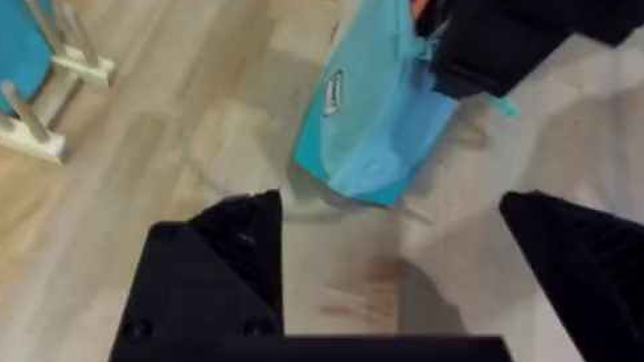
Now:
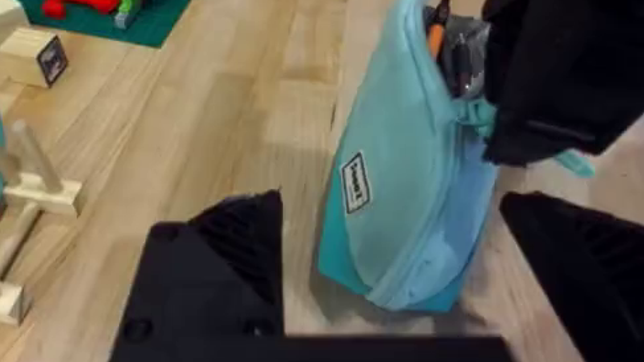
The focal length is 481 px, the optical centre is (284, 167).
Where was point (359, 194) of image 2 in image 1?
[334, 103]
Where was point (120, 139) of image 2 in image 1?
[149, 28]
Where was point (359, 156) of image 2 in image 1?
[339, 72]
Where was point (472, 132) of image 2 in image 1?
[425, 67]
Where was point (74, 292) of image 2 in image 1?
[104, 147]
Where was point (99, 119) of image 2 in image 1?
[132, 7]
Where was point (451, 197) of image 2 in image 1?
[399, 115]
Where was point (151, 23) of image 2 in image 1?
out of view
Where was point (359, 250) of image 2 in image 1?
[326, 147]
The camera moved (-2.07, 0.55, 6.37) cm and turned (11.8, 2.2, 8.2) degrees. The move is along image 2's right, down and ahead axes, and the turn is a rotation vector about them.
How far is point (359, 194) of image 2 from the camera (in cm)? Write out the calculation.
Same point in image 1: (334, 103)
Lens distortion: small
Without the rotation = (334, 103) rotated by (-11.8, -2.2, -8.2) degrees = (313, 197)
Shift in x = 313 − 359 = -46 px
Pixels from centre = 313 − 284 = 29 px
Depth = (focal length × move right − pixels from centre × move ahead) ÷ shift = (481 × (-2.07) − 29 × 6.37) ÷ (-46) = (-995.67 − 184.73) ÷ (-46) = -1180.4 ÷ (-46) = 25.7 cm
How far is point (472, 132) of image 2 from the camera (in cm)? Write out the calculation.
Same point in image 1: (425, 67)
Lens distortion: small
Without the rotation = (425, 67) rotated by (-11.8, -2.2, -8.2) degrees = (394, 151)
Shift in x = 394 − 472 = -78 px
Pixels from centre = 394 − 284 = 110 px
Depth = (focal length × move right − pixels from centre × move ahead) ÷ shift = (481 × (-2.07) − 110 × 6.37) ÷ (-78) = (-995.67 − 700.7) ÷ (-78) = -1696.37 ÷ (-78) = 21.7 cm
